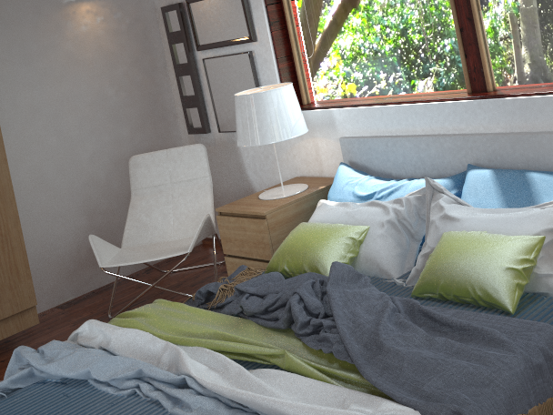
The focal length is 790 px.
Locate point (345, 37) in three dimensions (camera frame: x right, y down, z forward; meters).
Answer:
(0.38, -0.94, 4.42)

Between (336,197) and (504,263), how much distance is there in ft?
4.53

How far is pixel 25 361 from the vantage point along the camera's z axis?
3440 mm

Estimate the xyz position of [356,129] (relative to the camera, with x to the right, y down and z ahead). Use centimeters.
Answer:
(44, -42, 438)

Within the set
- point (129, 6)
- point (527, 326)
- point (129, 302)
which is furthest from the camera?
point (129, 6)

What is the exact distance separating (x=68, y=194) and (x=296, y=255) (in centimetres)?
213

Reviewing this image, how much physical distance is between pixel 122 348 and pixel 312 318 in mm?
805

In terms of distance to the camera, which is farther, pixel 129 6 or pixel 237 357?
pixel 129 6

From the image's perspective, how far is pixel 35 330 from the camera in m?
4.92

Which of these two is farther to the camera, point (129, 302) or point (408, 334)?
point (129, 302)

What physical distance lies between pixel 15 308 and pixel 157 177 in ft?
3.61

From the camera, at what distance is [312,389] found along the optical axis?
2.58 m

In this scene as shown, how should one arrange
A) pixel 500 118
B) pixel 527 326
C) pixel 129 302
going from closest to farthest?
pixel 527 326 → pixel 500 118 → pixel 129 302

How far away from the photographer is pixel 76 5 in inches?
204

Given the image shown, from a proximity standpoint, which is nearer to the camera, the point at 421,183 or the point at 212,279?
the point at 421,183

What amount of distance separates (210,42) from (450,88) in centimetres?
181

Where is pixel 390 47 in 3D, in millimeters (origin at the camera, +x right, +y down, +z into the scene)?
(609, -841, 4185)

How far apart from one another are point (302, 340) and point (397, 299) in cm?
35

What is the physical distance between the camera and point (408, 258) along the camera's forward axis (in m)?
3.55

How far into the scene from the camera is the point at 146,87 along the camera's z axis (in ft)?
18.2

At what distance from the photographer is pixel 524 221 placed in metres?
3.04

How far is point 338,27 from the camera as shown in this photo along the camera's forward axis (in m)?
4.43

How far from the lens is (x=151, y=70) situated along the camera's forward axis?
556 centimetres
